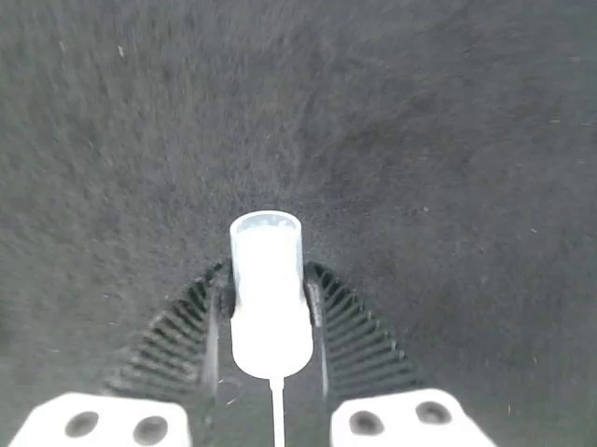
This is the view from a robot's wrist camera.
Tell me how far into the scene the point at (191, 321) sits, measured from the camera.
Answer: It's about 10.2cm away.
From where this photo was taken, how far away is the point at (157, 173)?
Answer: Roughly 16.2cm from the viewpoint.
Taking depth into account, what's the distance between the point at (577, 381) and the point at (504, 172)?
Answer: approx 10.8cm
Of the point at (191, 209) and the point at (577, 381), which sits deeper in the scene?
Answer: Probably the point at (577, 381).
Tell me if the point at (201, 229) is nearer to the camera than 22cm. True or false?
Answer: true
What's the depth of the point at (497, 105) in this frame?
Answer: The point at (497, 105) sits about 16.3cm away.
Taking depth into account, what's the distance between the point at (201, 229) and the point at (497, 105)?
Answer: About 12.5cm, straight-line.
